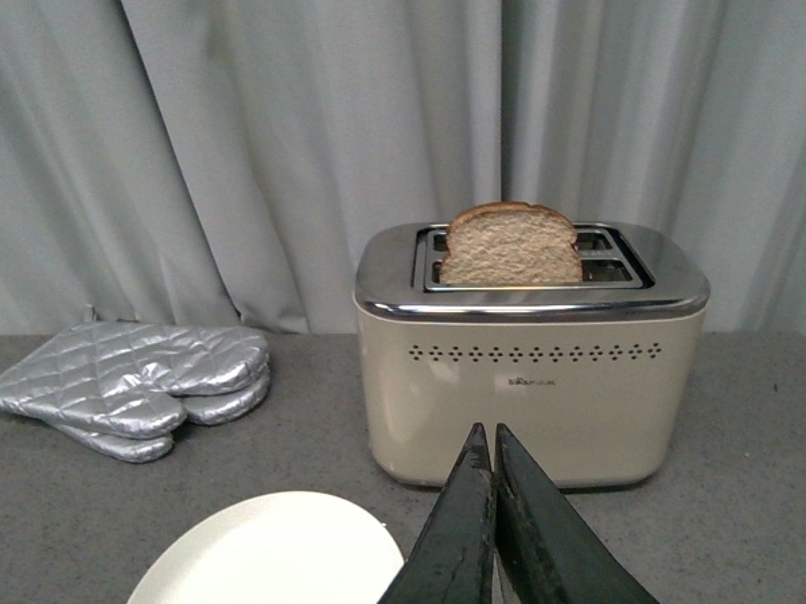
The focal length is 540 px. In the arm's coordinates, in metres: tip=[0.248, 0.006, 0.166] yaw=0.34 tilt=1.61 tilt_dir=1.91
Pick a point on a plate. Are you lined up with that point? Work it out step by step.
Plate: at (283, 560)
Where the gripper would land if it went straight down: below the picture
Error right in the picture ≈ -0.127 m
Error up in the picture ≈ 0.182 m
Picture right, in the arm's axes = (cos(yaw), sin(yaw)) = (cos(0.34), sin(0.34)) = (0.943, 0.333)
Picture up, in the arm's axes = (-sin(yaw), cos(yaw)) = (-0.333, 0.943)
Move = error right × picture right + error up × picture up = -0.127 × (0.943, 0.333) + 0.182 × (-0.333, 0.943) = (-0.180, 0.129) m
Target = tip + move = (0.248, 0.006) + (-0.180, 0.129) = (0.068, 0.135) m
Length of the move = √((-0.180)² + 0.129²) = 0.221 m
Lined up (within 0.02 m)? 0.221 ≥ 0.02, so no
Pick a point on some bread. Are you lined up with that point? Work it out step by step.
Bread: at (506, 242)
Where the gripper would land if it went straight down: below the picture
Error right in the picture ≈ 0.039 m
Error up in the picture ≈ 0.270 m
Picture right, in the arm's axes = (cos(yaw), sin(yaw)) = (cos(0.34), sin(0.34)) = (0.943, 0.333)
Picture up, in the arm's axes = (-sin(yaw), cos(yaw)) = (-0.333, 0.943)
Move = error right × picture right + error up × picture up = 0.039 × (0.943, 0.333) + 0.270 × (-0.333, 0.943) = (-0.053, 0.268) m
Target = tip + move = (0.248, 0.006) + (-0.053, 0.268) = (0.195, 0.274) m
Length of the move = √((-0.053)² + 0.268²) = 0.273 m
Lined up (within 0.02 m)? 0.273 ≥ 0.02, so no
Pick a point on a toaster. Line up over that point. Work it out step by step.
Toaster: at (581, 363)
Where the gripper would land if it went straight down: below the picture
Error right in the picture ≈ 0.087 m
Error up in the picture ≈ 0.226 m
Picture right, in the arm's axes = (cos(yaw), sin(yaw)) = (cos(0.34), sin(0.34)) = (0.943, 0.333)
Picture up, in the arm's axes = (-sin(yaw), cos(yaw)) = (-0.333, 0.943)
Move = error right × picture right + error up × picture up = 0.087 × (0.943, 0.333) + 0.226 × (-0.333, 0.943) = (0.007, 0.242) m
Target = tip + move = (0.248, 0.006) + (0.007, 0.242) = (0.255, 0.248) m
Length of the move = √(0.007² + 0.242²) = 0.242 m
Lined up to begin with (within 0.02 m)? 0.242 ≥ 0.02, so no
